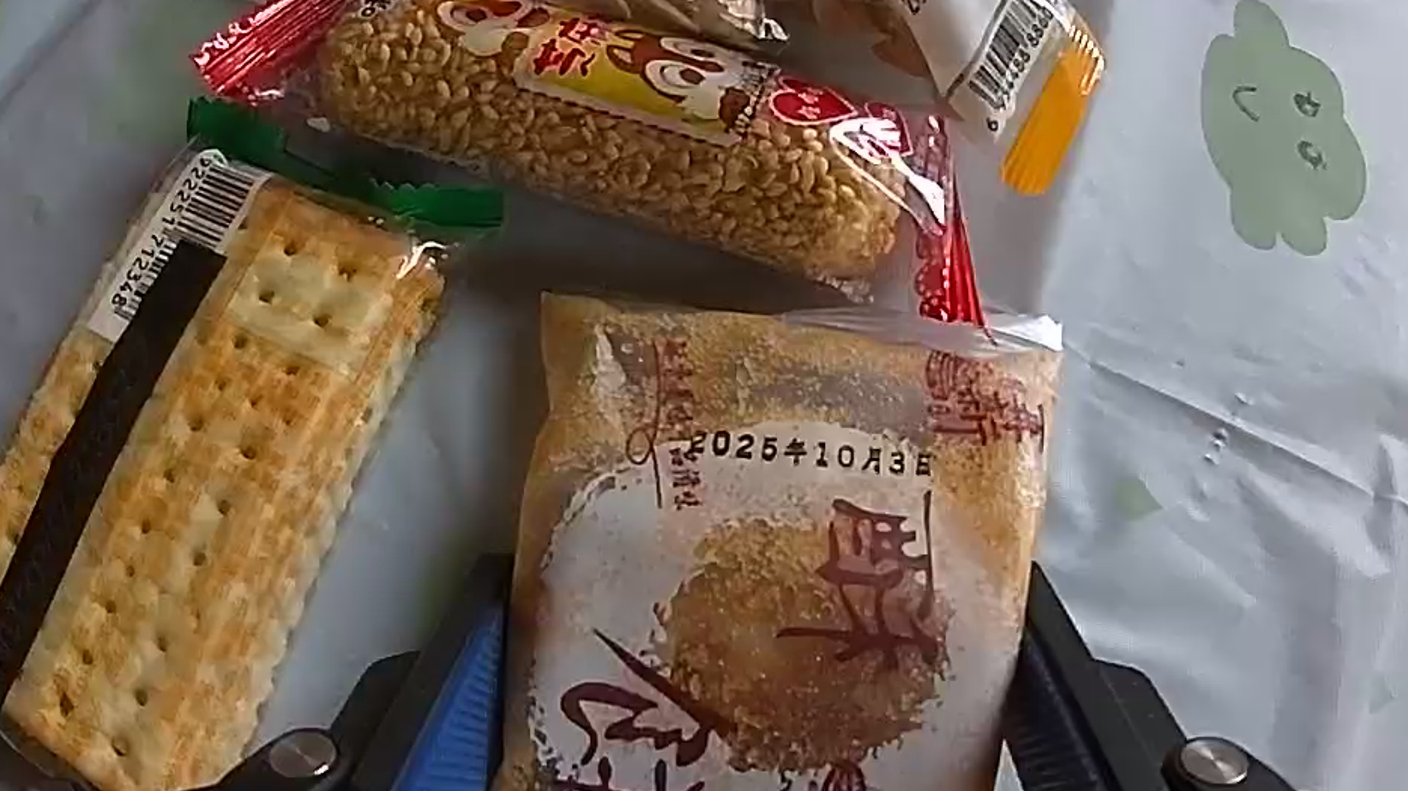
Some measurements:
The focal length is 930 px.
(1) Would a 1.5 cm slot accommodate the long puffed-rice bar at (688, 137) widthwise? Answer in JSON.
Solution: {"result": false}
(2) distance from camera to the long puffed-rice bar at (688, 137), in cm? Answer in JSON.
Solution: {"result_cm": 12.1}
